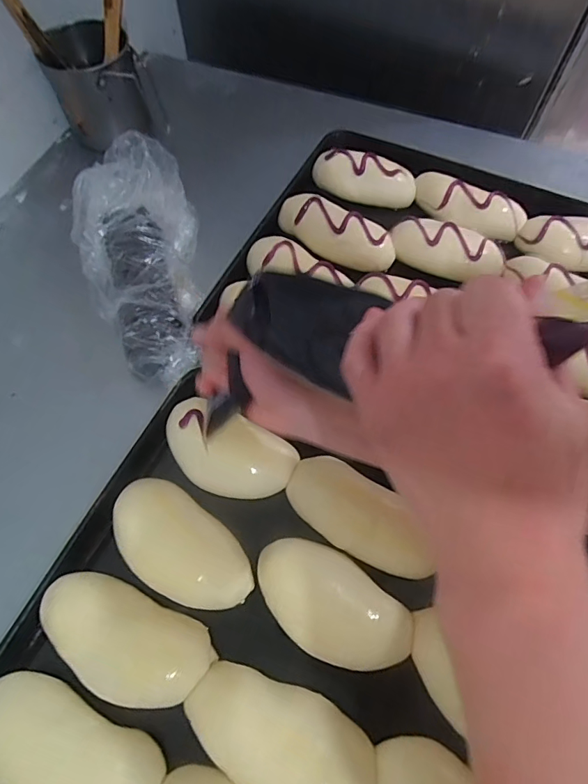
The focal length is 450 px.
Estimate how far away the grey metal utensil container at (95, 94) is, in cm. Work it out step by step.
Edge pixels: (58, 26), (104, 151)
Physical size ≈ 19.1 cm
Size in the image = √((104 − 58)² + (151 − 26)²) = 133 px
Depth = focal length × physical size ÷ size in the image = 450 × 19.1 ÷ 133 = 64.6 cm
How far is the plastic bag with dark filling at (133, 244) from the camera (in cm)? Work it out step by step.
Edge pixels: (107, 150), (183, 377)
Physical size ≈ 27.1 cm
Size in the image = √((183 − 107)² + (377 − 150)²) = 239 px
Depth = focal length × physical size ÷ size in the image = 450 × 27.1 ÷ 239 = 51.0 cm
